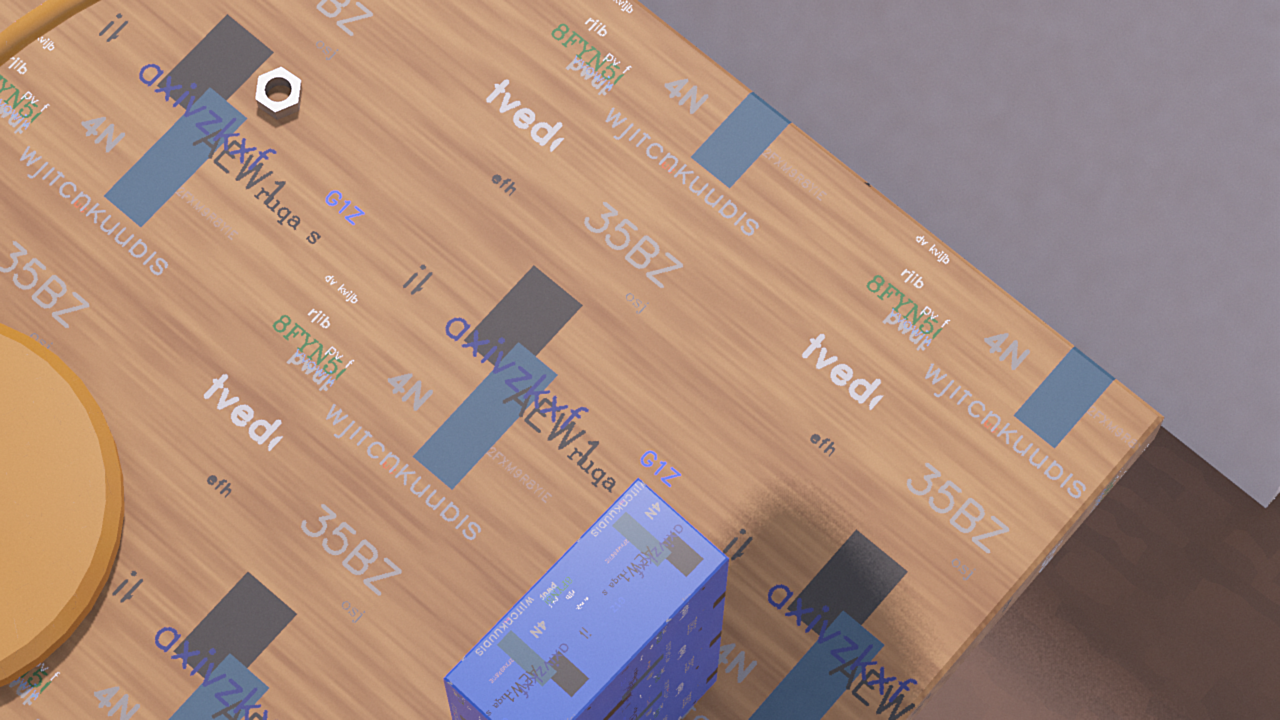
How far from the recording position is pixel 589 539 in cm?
108.9

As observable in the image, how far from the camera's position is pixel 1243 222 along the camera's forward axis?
1.872 meters

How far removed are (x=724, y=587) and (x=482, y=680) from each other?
0.093 meters

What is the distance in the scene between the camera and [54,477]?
1252 millimetres

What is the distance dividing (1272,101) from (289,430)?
0.661 m

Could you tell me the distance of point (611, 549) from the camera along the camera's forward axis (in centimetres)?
108.8

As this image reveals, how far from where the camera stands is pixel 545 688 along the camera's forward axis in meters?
1.074

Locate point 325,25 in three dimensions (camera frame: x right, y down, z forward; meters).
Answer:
(-0.122, -0.129, 1.329)

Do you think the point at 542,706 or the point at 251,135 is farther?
the point at 251,135

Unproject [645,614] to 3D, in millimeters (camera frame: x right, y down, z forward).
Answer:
(2, 80, 1081)

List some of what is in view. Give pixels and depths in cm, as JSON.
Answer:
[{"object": "nut", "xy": [274, 81], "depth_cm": 131.7}]

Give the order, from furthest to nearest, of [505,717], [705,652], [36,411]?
[36,411], [705,652], [505,717]

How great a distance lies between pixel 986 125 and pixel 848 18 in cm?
10.6

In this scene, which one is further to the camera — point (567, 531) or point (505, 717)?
point (567, 531)

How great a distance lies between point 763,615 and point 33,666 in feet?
0.870

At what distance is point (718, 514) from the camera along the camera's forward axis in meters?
1.266

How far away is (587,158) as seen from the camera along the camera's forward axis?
1.312 m

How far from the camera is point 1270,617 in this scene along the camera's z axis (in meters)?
2.159
